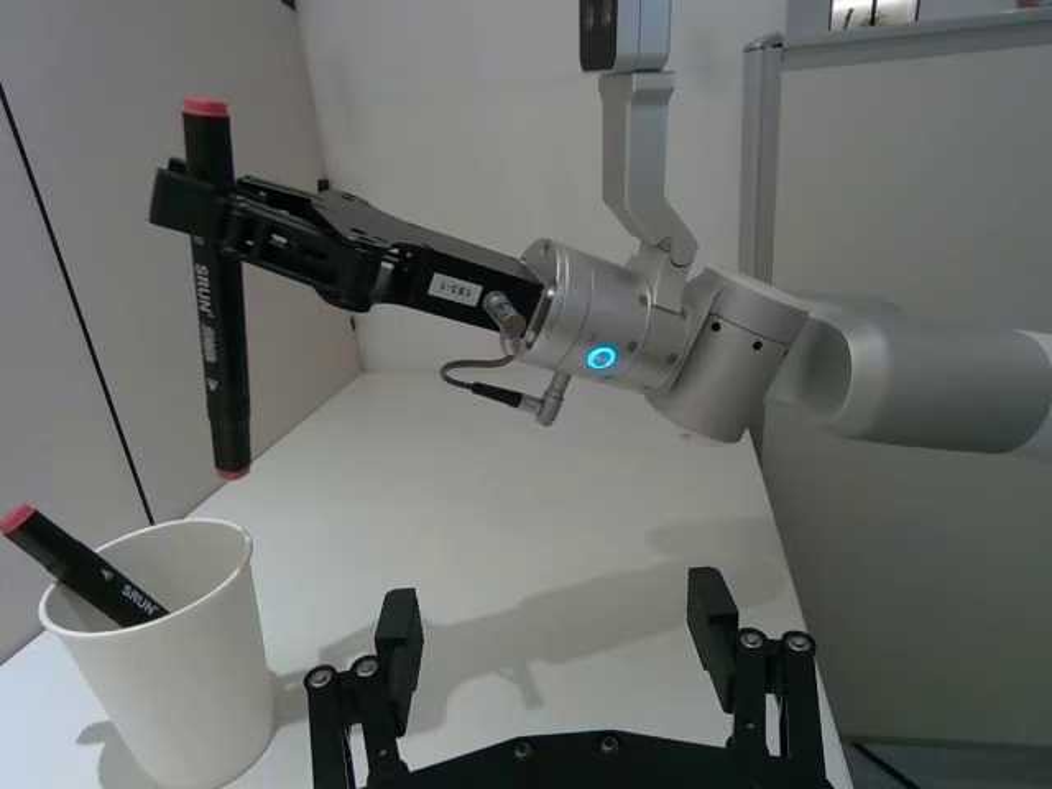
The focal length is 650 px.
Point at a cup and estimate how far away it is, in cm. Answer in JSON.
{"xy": [170, 659], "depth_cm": 27.8}
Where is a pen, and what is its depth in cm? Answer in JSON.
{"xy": [216, 352], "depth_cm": 25.9}
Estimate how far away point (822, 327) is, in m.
0.334
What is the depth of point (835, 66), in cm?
64.0
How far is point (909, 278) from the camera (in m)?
0.705
